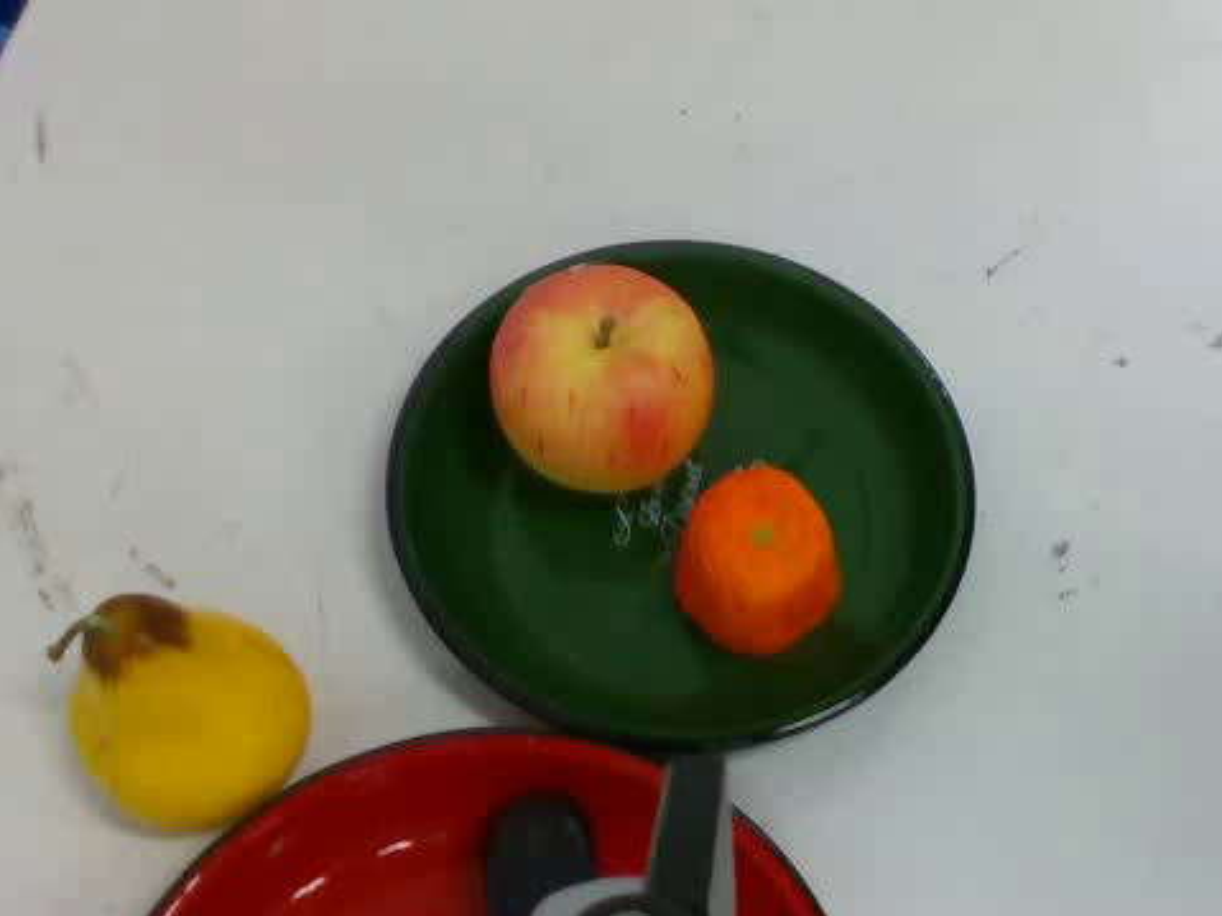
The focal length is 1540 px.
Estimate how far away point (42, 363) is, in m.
0.614
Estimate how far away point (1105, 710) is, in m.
0.596
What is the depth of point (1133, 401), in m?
0.661
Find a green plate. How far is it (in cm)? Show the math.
Location: (544, 585)
Edges: (389, 496), (973, 496)
Apparent size = 973 - 389 = 584 px
Real size: about 21.9 cm
Distance = focal length * real size / apparent size = 1540 * 21.9 / 584 = 57.8 cm
